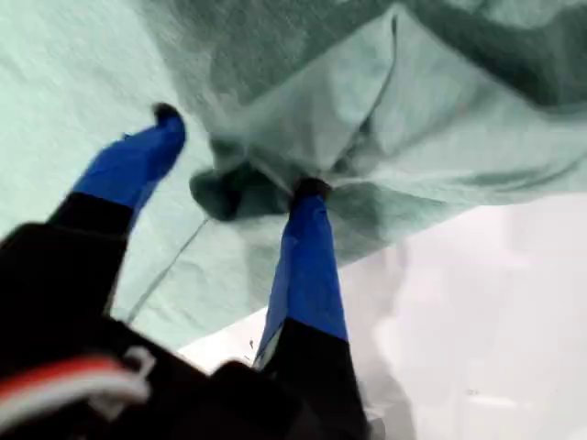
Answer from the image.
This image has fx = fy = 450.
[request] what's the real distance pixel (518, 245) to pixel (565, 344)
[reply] 5.5 centimeters
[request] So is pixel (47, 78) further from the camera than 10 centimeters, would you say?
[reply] Yes
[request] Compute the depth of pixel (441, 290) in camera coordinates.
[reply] 19.5 centimeters
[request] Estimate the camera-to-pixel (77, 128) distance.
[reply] 21.2 centimeters
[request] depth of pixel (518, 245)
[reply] 16.6 centimeters
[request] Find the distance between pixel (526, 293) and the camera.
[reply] 17.8 centimeters
